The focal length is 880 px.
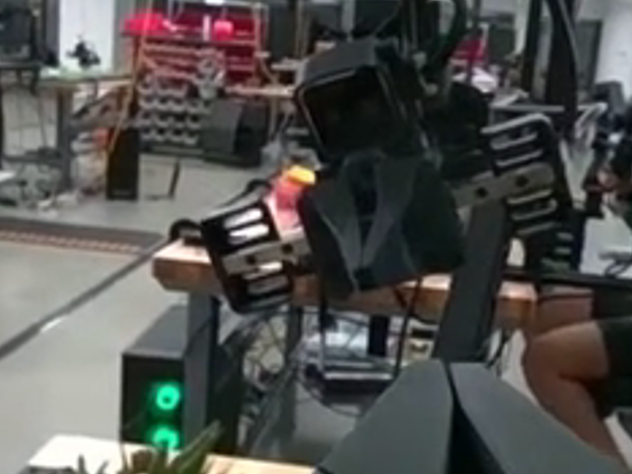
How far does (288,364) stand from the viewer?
276.2 cm

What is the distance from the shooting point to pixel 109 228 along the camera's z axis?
5.293 metres

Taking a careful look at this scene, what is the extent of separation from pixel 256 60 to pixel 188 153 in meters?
0.759

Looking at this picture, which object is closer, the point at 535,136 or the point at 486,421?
the point at 486,421

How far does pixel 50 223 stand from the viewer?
5.427 metres

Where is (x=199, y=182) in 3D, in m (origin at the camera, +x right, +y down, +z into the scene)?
(-0.775, -0.366, 6.041)

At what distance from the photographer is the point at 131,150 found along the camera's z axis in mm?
5709

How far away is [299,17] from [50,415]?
3115mm

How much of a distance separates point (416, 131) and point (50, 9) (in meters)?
5.559

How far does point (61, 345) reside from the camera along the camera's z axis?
11.813ft

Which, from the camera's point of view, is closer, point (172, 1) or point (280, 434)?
point (280, 434)

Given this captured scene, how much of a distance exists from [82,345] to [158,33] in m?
2.521

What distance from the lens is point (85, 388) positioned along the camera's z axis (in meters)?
3.223

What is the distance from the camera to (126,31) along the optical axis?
547.0cm

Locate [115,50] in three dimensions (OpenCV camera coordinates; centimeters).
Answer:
(-123.8, -116.6, 560.6)

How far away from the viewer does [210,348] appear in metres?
1.890

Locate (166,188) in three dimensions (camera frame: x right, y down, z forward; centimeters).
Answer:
(-99.9, -33.0, 607.8)

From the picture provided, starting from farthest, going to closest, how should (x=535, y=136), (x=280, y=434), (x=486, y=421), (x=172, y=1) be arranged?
(x=172, y=1) → (x=280, y=434) → (x=535, y=136) → (x=486, y=421)

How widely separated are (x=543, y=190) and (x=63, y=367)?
3201 mm

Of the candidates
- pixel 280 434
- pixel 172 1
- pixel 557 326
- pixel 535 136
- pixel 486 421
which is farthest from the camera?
pixel 172 1

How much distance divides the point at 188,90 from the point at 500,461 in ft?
18.476

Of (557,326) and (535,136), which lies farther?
(557,326)

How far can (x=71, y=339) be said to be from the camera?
12.062ft
